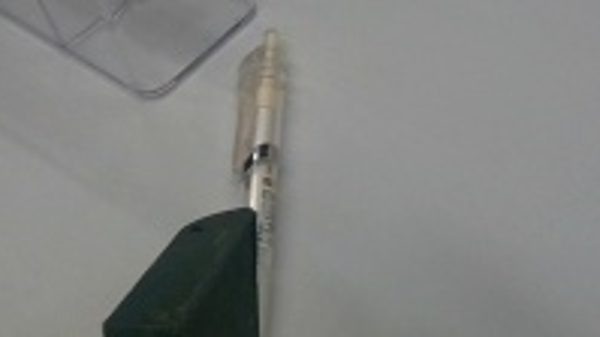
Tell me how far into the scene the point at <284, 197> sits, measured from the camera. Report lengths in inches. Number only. 8.1
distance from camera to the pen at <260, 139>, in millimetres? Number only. 214
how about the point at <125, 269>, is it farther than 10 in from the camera Nope
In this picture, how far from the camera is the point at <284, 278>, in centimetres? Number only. 19.0
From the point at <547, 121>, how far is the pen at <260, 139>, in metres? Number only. 0.097
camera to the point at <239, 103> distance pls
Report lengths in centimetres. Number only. 22.5
